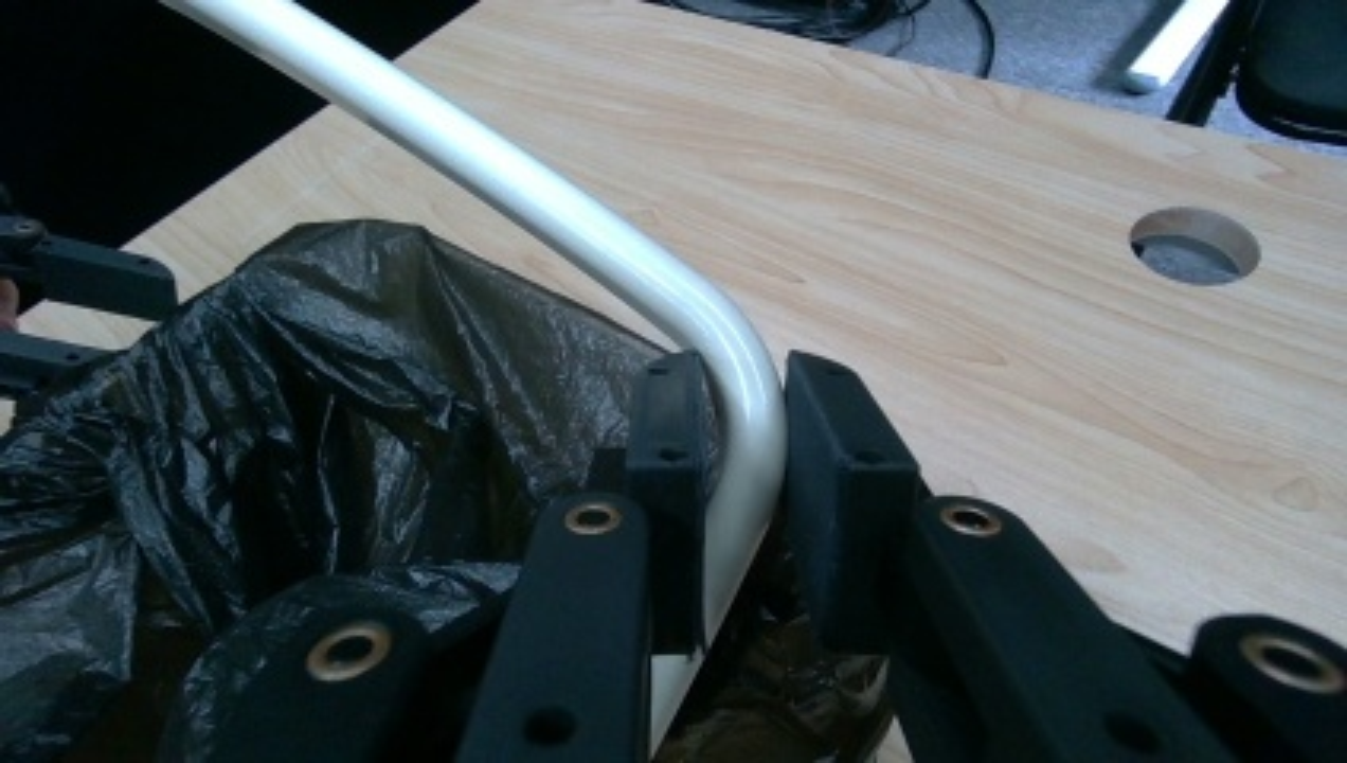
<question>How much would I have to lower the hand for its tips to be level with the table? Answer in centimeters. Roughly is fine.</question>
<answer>16</answer>
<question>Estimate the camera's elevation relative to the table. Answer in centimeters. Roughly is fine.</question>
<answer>26</answer>
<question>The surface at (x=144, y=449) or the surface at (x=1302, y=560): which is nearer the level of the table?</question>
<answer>surface at (x=1302, y=560)</answer>
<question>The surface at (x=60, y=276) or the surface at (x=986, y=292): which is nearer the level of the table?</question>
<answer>surface at (x=986, y=292)</answer>
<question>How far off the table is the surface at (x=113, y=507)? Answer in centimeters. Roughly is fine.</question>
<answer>13</answer>
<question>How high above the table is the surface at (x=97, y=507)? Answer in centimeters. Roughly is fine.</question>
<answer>13</answer>
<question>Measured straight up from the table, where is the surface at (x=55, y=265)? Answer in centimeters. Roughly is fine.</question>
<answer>13</answer>
